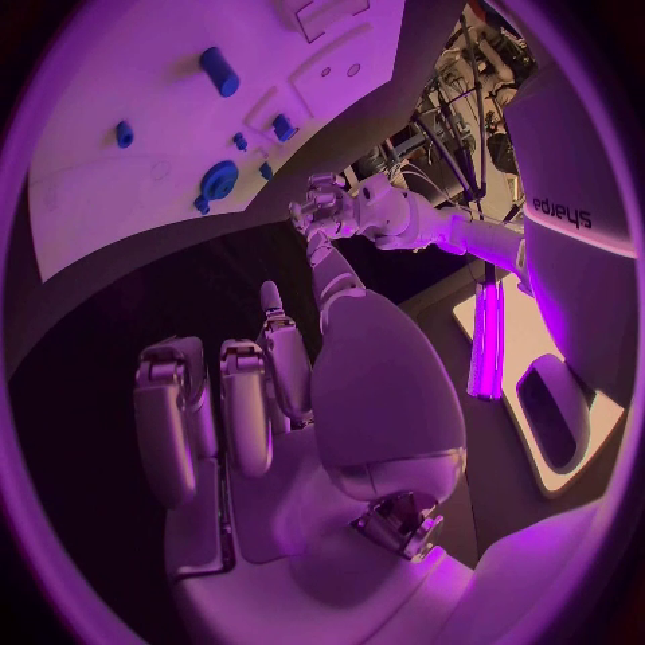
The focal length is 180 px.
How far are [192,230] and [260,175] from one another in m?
0.16

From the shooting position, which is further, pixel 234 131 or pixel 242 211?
pixel 242 211

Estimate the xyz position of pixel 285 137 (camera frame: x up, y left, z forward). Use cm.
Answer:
(19.3, 4.3, 18.6)

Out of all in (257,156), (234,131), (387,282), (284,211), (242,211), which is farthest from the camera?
(387,282)

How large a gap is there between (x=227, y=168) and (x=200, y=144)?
0.06 m

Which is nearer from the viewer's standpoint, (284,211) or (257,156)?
(257,156)

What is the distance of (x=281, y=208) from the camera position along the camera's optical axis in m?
0.58

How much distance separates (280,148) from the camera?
0.839 ft

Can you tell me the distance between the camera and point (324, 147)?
1.161 feet

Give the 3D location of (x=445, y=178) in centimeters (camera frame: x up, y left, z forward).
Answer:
(89.8, -98.6, 102.3)

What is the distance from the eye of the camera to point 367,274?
2.79m

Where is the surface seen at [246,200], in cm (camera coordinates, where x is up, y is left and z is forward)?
(21.6, 15.9, 34.8)

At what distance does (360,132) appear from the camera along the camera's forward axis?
0.37 metres

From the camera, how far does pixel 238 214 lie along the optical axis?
0.39m

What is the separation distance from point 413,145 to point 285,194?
1.18 meters

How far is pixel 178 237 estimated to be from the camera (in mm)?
256

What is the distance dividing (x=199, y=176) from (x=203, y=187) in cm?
1.6

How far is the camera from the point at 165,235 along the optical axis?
22.2 centimetres

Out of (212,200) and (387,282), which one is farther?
(387,282)

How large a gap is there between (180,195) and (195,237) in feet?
0.50

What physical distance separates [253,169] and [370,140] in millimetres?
434

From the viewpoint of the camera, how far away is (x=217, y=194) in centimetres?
21.5

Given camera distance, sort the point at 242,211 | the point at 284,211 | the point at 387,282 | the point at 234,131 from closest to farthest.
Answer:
the point at 234,131, the point at 242,211, the point at 284,211, the point at 387,282
